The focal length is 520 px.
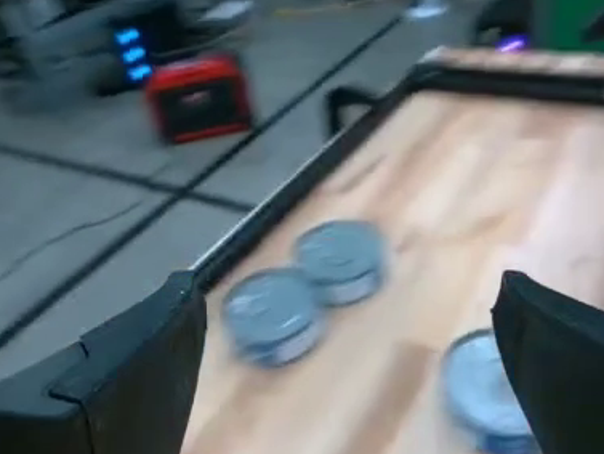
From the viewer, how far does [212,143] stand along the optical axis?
278.1 centimetres

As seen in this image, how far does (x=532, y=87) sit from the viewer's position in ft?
2.494

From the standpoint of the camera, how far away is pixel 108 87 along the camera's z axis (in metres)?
3.666

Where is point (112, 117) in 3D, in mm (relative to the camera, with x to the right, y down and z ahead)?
(-1216, -701, 3304)

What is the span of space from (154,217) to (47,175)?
3.028ft

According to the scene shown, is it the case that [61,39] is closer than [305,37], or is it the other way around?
[61,39]

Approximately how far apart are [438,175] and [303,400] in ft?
1.123

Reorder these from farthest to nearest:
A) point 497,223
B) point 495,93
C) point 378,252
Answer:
point 495,93, point 497,223, point 378,252

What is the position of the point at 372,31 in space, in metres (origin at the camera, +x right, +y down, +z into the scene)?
(0.527, -1.466, 3.840)

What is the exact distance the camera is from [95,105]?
11.621 feet

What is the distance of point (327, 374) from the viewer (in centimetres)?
43.0

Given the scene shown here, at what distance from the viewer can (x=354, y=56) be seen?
11.444 feet

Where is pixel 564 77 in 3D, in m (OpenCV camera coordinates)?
(0.394, -0.223, 0.766)

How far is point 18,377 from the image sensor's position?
0.064 metres

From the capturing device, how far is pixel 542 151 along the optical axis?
0.643 m

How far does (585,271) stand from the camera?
1.550 ft

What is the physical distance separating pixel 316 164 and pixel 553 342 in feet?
1.966

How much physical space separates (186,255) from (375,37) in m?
2.454

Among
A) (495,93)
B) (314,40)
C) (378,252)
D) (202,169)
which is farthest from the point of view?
(314,40)

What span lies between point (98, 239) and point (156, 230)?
0.853ft

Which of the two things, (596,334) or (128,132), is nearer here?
(596,334)

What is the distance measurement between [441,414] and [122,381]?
1.183 feet

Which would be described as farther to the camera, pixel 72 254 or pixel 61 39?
pixel 61 39
